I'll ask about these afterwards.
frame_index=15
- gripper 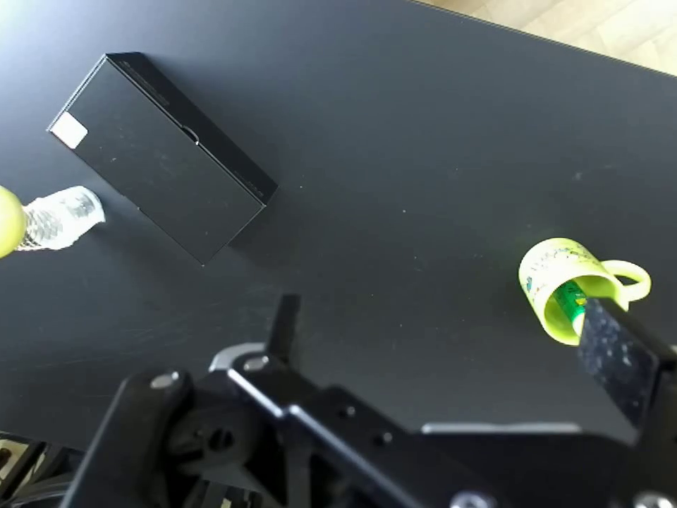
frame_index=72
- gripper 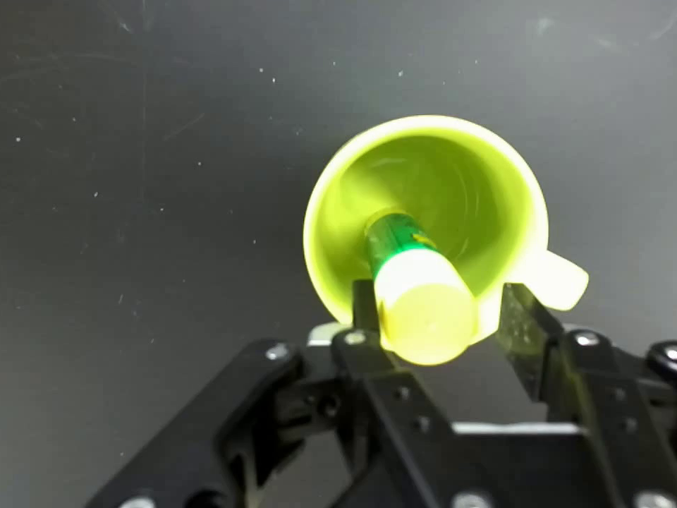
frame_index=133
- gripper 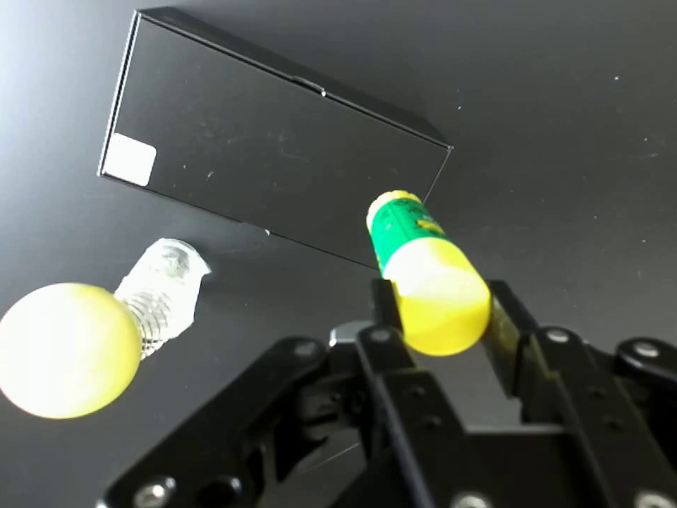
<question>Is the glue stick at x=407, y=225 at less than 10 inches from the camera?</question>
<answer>yes</answer>
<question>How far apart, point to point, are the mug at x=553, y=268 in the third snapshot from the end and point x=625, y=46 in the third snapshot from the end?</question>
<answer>My estimate is 37.6 inches.</answer>
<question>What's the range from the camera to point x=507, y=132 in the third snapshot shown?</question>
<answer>I'd estimate 15.9 inches.</answer>
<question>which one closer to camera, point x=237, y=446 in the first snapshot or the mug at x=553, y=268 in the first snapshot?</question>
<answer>Point x=237, y=446 in the first snapshot, it seems.</answer>
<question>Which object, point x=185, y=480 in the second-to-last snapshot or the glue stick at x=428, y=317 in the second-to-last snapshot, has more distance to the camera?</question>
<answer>The glue stick at x=428, y=317 in the second-to-last snapshot.</answer>
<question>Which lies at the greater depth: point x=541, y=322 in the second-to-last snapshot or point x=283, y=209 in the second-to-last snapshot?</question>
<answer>The farther one is point x=283, y=209 in the second-to-last snapshot.</answer>
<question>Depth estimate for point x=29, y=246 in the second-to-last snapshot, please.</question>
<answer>Approximately 11.1 inches.</answer>
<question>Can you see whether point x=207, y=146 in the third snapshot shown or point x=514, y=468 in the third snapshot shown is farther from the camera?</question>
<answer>Point x=207, y=146 in the third snapshot shown, I'd say.</answer>
